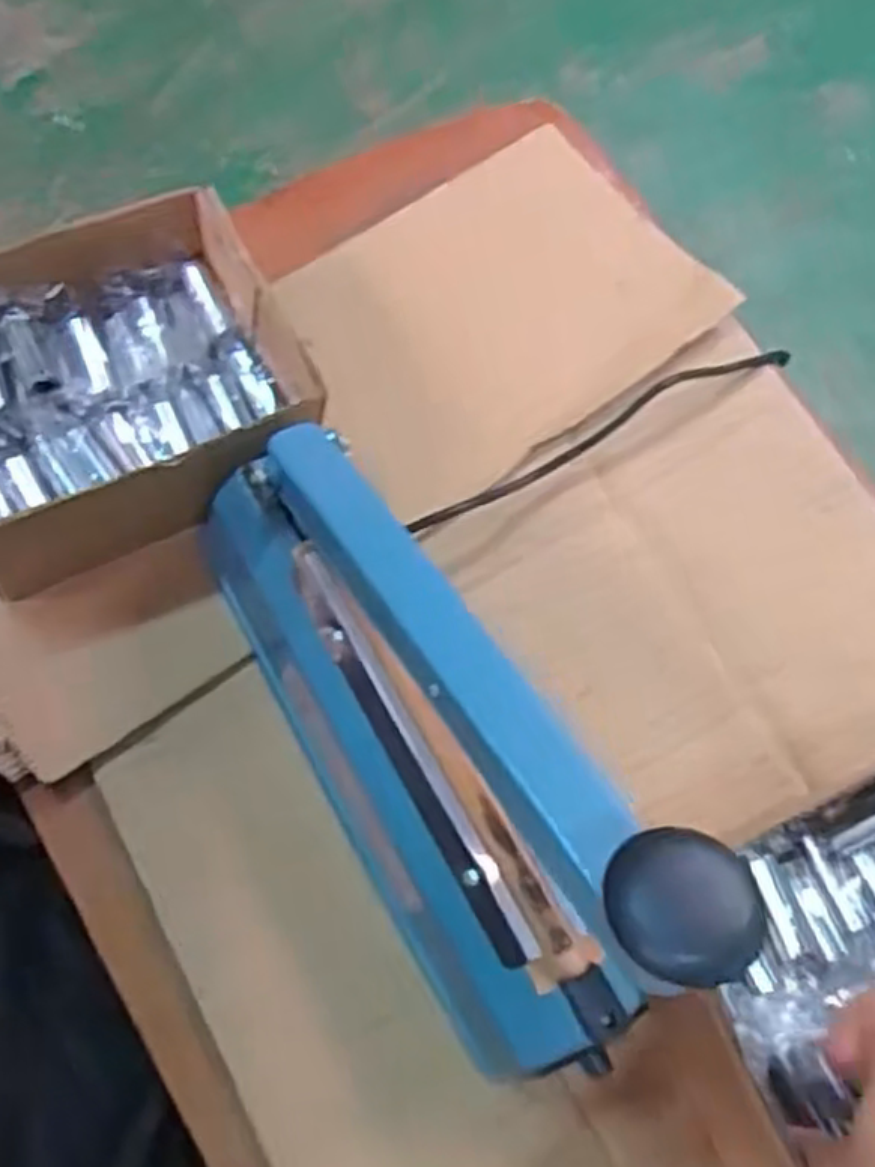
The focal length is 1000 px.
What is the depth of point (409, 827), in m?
0.374
